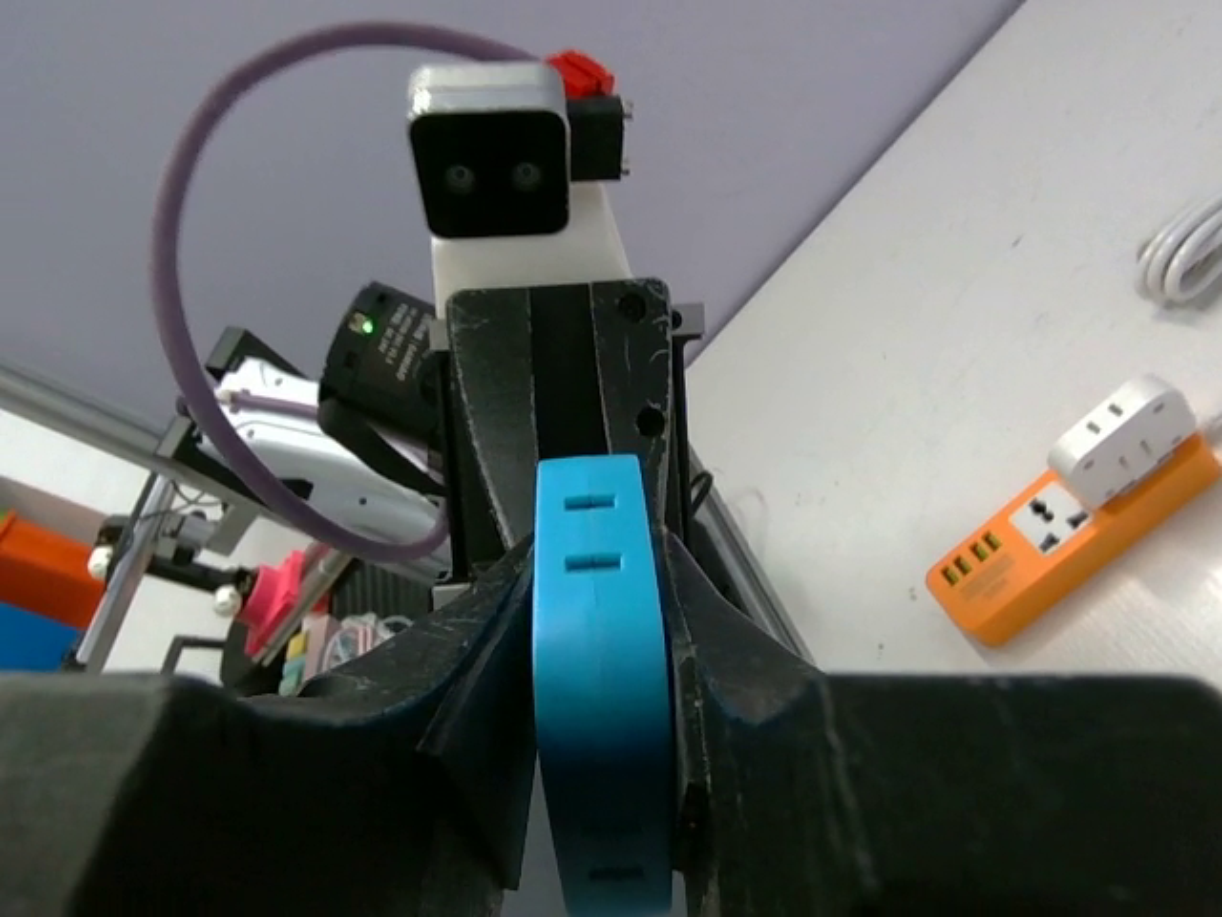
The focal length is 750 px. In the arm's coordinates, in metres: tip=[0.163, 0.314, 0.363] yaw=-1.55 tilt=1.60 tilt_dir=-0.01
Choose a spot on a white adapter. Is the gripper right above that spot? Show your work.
White adapter: at (1131, 434)
Going straight down, the gripper lands at: (1202, 875)
Offset right in the image ≈ 0.070 m, after correcting for the viewing angle (in raw pixels, the point is left of the landing spot)
Offset up in the image ≈ 0.167 m
Image right, in the arm's axes = (cos(yaw), sin(yaw)) = (cos(-1.55), sin(-1.55)) = (0.021, -1.000)
Image up, in the arm's axes = (-sin(yaw), cos(yaw)) = (1.000, 0.021)
Move = offset right × image right + offset up × image up = 0.070 × (0.021, -1.000) + 0.167 × (1.000, 0.021) = (0.168, -0.066) m
New position = tip + move = (0.163, 0.314) + (0.168, -0.066) = (0.331, 0.248) m
Distance to move = √(0.168² + (-0.066)²) = 0.180 m
Lined up (within 0.02 m)? 0.180 ≥ 0.02, so no
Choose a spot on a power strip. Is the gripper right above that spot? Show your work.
Power strip: at (1045, 543)
Going straight down, the gripper lands at: (1202, 875)
Offset right in the image ≈ 0.005 m, after correcting for the viewing angle (in raw pixels, the point is left of the landing spot)
Offset up in the image ≈ 0.157 m
Image right, in the arm's axes = (cos(yaw), sin(yaw)) = (cos(-1.55), sin(-1.55)) = (0.021, -1.000)
Image up, in the arm's axes = (-sin(yaw), cos(yaw)) = (1.000, 0.021)
Move = offset right × image right + offset up × image up = 0.005 × (0.021, -1.000) + 0.157 × (1.000, 0.021) = (0.157, -0.002) m
New position = tip + move = (0.163, 0.314) + (0.157, -0.002) = (0.320, 0.312) m
Distance to move = √(0.157² + (-0.002)²) = 0.157 m
Lined up (within 0.02 m)? 0.157 ≥ 0.02, so no
